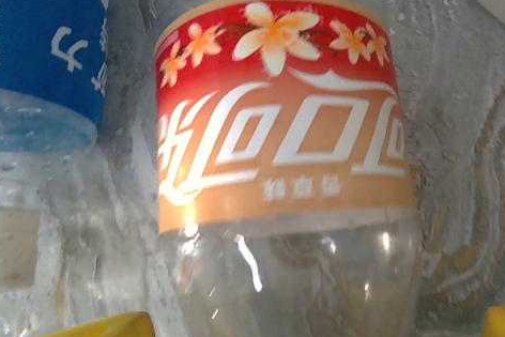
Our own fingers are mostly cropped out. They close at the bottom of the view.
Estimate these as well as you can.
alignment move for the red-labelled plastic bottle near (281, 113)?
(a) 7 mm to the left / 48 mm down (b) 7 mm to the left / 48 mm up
(b)
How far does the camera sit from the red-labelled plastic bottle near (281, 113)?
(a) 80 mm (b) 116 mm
(a)
